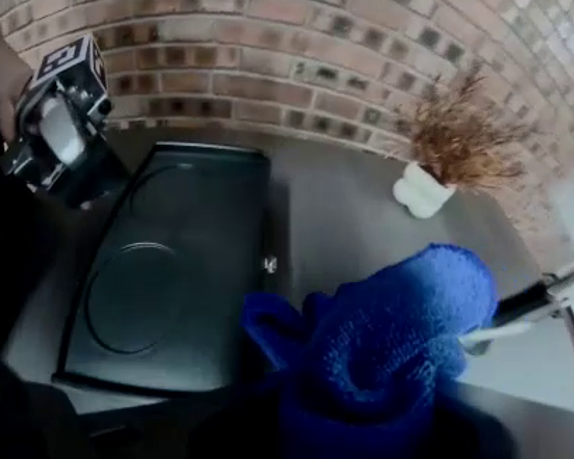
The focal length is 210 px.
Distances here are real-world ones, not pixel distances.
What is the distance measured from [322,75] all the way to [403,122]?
25.4 centimetres

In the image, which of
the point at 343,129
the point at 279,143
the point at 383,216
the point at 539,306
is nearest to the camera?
the point at 539,306

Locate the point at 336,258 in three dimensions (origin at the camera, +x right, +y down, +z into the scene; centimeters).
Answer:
(6.4, 3.8, 27.2)

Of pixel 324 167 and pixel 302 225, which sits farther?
pixel 324 167

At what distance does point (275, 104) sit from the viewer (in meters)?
0.512

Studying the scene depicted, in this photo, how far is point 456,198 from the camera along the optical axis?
44.7cm

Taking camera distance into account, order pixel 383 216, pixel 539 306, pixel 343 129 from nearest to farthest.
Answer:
pixel 539 306
pixel 383 216
pixel 343 129

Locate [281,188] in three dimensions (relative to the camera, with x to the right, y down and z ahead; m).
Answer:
(-0.010, -0.065, 0.345)

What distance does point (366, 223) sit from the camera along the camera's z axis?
1.059ft

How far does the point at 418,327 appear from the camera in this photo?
0.062 meters

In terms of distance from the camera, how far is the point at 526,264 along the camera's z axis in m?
0.338

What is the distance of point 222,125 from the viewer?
0.553m

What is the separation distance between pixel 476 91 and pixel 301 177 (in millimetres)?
558

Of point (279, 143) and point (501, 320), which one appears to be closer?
point (501, 320)

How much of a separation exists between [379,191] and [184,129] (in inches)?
16.16

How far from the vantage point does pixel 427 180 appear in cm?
30.8

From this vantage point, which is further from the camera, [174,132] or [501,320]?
[174,132]

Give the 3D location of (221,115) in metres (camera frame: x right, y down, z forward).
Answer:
(-0.176, -0.288, 0.534)

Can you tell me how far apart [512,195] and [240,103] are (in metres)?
1.134

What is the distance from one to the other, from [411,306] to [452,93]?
2.156 ft

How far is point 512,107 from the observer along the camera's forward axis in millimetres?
378

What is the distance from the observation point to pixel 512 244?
1.240 feet

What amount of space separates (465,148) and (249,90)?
1.558 feet
